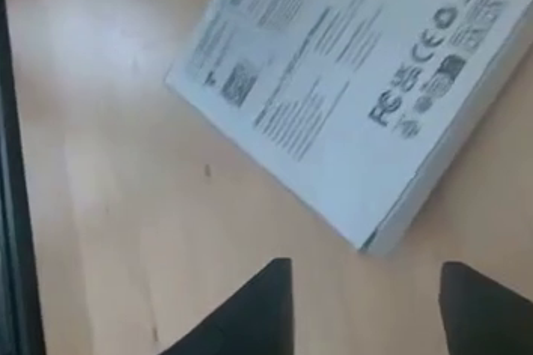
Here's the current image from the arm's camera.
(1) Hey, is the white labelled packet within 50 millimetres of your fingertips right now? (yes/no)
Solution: No.
